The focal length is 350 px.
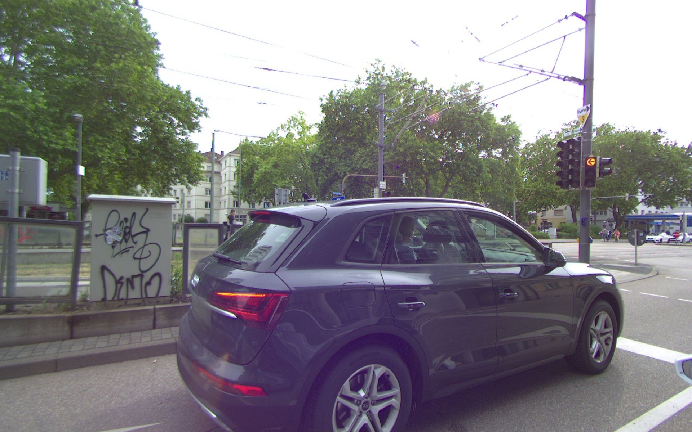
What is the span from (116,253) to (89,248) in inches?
10.2

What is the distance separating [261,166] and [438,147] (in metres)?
27.5

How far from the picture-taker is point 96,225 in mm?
3960

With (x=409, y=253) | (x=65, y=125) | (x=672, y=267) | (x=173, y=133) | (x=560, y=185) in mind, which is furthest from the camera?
(x=173, y=133)

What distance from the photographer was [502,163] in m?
43.8

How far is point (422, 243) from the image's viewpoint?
3.22 meters

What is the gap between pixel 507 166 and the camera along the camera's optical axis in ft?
139

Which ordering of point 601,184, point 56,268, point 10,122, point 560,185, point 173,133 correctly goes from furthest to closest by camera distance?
point 601,184 > point 173,133 > point 10,122 > point 560,185 > point 56,268

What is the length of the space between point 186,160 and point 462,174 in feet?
99.9

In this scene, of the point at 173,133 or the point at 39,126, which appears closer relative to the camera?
the point at 39,126

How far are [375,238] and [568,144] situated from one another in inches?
388

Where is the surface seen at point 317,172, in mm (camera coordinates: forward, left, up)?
(47922, 4200, 5929)

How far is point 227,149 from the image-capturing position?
7918cm

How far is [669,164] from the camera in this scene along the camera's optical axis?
2475 inches

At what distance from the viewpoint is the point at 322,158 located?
44755 millimetres

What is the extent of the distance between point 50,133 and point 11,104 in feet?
7.28

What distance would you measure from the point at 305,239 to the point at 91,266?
3131mm

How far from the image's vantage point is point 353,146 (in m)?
45.6

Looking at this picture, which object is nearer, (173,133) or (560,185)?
(560,185)

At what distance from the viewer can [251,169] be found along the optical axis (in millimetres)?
63219

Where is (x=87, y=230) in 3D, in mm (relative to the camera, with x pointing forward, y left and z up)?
(3793, 2795, -123)

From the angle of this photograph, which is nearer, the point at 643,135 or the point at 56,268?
the point at 56,268

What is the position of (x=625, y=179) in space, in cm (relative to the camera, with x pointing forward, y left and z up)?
(5832, -4544, 624)
